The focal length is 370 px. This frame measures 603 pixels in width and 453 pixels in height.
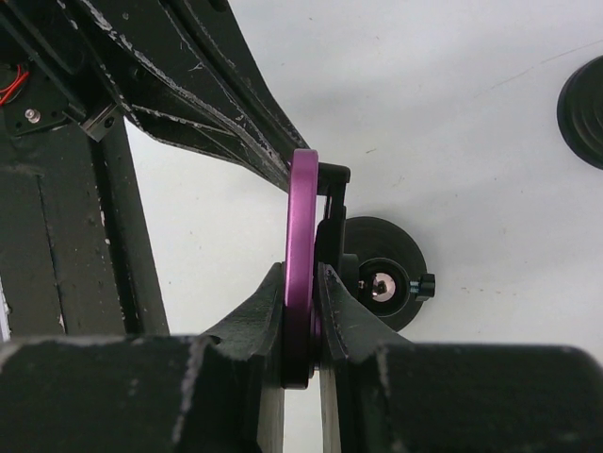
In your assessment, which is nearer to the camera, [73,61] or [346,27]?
[73,61]

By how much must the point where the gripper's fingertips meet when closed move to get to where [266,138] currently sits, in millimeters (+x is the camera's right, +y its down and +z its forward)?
(-15, -55, 5)

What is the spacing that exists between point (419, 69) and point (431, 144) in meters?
0.077

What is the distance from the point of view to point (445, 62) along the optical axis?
1.186 feet

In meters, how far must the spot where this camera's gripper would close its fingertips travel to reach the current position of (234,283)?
0.225

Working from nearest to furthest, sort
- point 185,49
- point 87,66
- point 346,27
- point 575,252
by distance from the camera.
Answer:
point 185,49 < point 87,66 < point 575,252 < point 346,27

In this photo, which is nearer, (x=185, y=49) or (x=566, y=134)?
(x=185, y=49)

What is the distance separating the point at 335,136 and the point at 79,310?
30.9 cm

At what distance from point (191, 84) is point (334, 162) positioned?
0.242 metres

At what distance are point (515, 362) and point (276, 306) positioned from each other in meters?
0.071

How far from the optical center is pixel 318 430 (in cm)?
34.1

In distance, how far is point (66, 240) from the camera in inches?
14.68

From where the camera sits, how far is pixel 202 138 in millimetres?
178

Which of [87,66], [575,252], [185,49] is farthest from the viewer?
[575,252]

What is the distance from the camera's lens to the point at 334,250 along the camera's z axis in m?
0.156

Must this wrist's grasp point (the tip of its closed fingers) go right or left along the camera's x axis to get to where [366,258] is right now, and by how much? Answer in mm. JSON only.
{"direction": "right", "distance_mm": 57}

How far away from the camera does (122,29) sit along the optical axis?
0.369ft

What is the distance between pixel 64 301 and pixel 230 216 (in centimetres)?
18.9

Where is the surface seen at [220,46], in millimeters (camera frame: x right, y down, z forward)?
(-32, -67, 135)

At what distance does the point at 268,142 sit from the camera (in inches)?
6.10

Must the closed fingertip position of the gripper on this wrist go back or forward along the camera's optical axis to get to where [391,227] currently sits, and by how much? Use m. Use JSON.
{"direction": "forward", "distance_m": 0.196}

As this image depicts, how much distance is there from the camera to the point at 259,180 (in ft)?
1.206

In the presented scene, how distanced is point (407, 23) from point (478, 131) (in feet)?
0.430

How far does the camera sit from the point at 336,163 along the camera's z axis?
0.362 metres

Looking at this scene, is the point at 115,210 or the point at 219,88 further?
the point at 115,210

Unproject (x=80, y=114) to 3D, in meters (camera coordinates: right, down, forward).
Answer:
(-0.099, -0.050, 0.160)

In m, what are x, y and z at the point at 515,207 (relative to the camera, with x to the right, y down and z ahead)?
(0.198, -0.021, 0.345)
